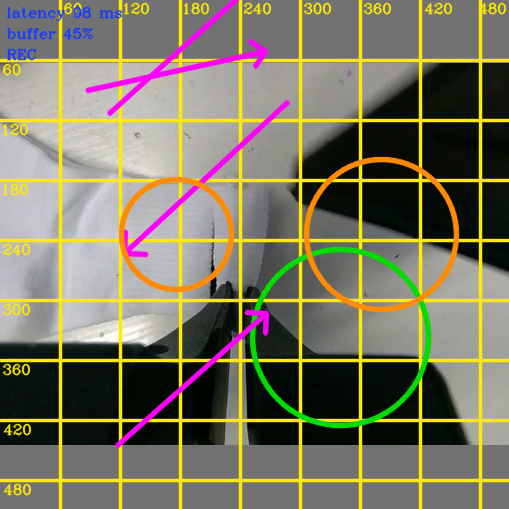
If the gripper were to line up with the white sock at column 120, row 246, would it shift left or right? left
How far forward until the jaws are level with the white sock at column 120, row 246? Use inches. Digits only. 1.0
